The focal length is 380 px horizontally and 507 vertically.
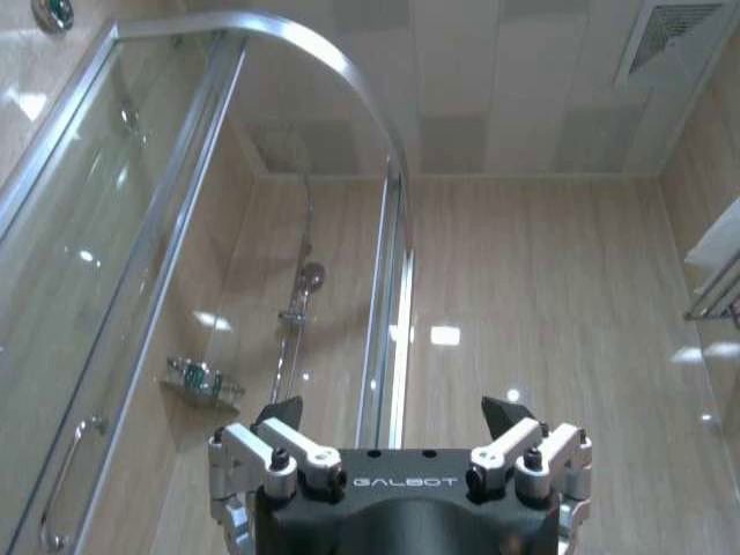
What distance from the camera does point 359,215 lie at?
6.068 feet

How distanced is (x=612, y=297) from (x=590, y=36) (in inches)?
29.62

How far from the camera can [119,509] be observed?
122.7cm

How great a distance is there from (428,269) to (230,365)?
0.91 m

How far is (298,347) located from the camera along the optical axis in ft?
5.27

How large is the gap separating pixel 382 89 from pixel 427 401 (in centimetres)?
97.2

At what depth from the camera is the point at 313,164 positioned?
191.5 centimetres

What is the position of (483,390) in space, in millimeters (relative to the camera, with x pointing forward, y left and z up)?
(1447, -431, -315)

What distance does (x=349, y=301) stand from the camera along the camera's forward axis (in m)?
1.67

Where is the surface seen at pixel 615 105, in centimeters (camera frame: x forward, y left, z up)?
(150.8, -98.1, 52.6)

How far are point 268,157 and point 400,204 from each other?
1.838 feet

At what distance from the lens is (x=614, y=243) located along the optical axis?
63.34 inches

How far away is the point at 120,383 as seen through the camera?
2.287ft

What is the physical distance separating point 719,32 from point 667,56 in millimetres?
139

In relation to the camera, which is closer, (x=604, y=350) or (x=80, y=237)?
(x=80, y=237)

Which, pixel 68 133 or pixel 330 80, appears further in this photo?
pixel 330 80

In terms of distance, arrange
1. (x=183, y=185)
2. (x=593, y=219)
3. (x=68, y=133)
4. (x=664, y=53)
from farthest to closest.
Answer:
1. (x=593, y=219)
2. (x=664, y=53)
3. (x=68, y=133)
4. (x=183, y=185)

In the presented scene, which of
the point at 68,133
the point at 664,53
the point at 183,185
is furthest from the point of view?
the point at 664,53

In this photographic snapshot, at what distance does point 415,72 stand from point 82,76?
43.29 inches

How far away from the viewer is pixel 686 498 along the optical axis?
48.12 inches

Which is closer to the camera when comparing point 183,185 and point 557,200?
point 183,185

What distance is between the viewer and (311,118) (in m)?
1.72

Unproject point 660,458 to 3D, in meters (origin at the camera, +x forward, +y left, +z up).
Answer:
(1.277, -0.989, -0.457)
